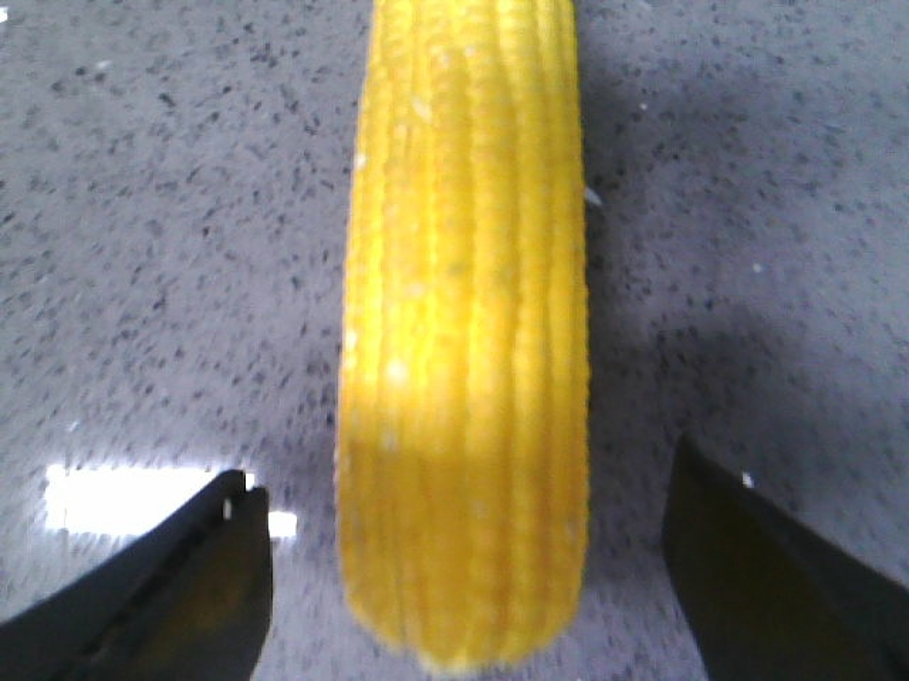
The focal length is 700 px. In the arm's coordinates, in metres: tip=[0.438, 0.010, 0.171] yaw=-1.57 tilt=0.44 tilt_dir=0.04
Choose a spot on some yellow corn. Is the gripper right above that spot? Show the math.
Yellow corn: at (462, 461)
Where the gripper would land: (468, 506)
Error right in the picture ≈ -0.001 m
Error up in the picture ≈ 0.008 m
Picture right, in the arm's axes = (cos(yaw), sin(yaw)) = (cos(-1.57), sin(-1.57)) = (0.001, -1.000)
Picture up, in the arm's axes = (-sin(yaw), cos(yaw)) = (1.000, 0.001)
Move = error right × picture right + error up × picture up = -0.001 × (0.001, -1.000) + 0.008 × (1.000, 0.001) = (0.008, 0.001) m
Target = tip + move = (0.438, 0.010) + (0.008, 0.001) = (0.446, 0.011) m
Distance to move = √(0.008² + 0.001²) = 0.008 m
Lined up (within 0.02 m)? 0.008 < 0.02, so yes
